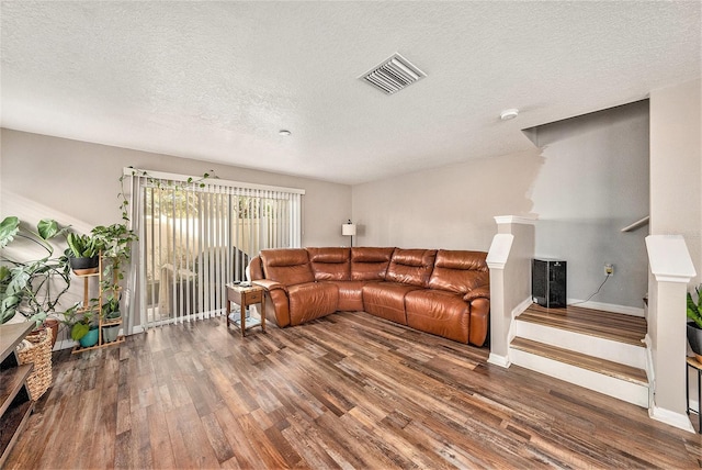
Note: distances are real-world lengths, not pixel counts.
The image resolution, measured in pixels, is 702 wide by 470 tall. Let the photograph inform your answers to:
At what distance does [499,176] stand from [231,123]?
11.5 feet

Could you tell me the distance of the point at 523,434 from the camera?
1528 millimetres

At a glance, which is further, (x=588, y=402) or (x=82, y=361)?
(x=82, y=361)

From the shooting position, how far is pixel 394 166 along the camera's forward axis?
163 inches

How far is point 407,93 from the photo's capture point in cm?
196

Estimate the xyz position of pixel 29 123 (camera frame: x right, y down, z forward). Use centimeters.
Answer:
(-318, -110, 245)

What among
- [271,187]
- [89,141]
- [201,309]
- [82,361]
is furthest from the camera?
[271,187]

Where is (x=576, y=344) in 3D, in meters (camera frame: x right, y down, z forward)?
(2.03, 0.98, 2.23)

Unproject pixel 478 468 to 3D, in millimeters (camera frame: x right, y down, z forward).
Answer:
(673, 1227, 1305)

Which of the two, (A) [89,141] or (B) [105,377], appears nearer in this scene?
(B) [105,377]

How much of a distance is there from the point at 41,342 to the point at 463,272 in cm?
436

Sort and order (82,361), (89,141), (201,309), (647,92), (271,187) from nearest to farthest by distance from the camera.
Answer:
1. (647,92)
2. (82,361)
3. (89,141)
4. (201,309)
5. (271,187)

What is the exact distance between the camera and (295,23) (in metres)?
1.29

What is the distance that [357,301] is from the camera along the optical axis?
12.9ft

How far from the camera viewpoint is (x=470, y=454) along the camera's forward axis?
139cm

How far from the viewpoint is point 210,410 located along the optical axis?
1756 millimetres

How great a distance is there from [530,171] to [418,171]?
1726 millimetres

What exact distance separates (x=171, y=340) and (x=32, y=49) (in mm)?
2766

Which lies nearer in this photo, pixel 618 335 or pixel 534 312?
pixel 618 335

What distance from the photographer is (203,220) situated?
376 cm

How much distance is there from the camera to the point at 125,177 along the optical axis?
3180mm

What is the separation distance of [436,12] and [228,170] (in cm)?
368

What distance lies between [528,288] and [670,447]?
5.78 ft
